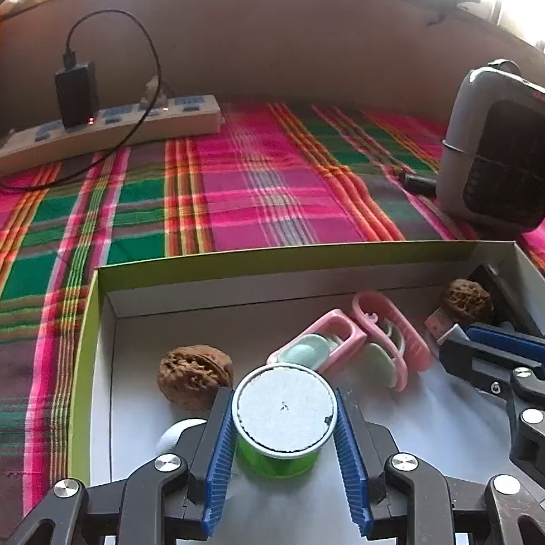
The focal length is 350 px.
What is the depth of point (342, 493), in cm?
11.8
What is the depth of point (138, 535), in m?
0.053
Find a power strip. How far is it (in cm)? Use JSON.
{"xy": [106, 134], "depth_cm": 27.8}
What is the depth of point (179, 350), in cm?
12.7
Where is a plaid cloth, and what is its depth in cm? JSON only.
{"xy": [228, 186], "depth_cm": 24.9}
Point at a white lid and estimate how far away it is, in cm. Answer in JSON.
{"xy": [285, 413], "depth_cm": 10.6}
